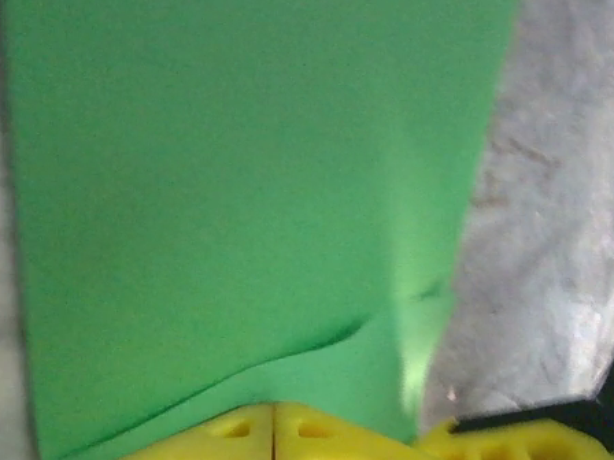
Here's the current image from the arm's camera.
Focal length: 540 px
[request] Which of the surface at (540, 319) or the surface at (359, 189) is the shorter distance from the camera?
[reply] surface at (359, 189)
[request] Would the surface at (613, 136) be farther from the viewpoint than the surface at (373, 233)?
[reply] Yep
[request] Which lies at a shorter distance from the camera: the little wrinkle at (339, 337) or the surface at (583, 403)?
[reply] little wrinkle at (339, 337)
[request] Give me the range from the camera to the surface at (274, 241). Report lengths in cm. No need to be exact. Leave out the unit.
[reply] 9
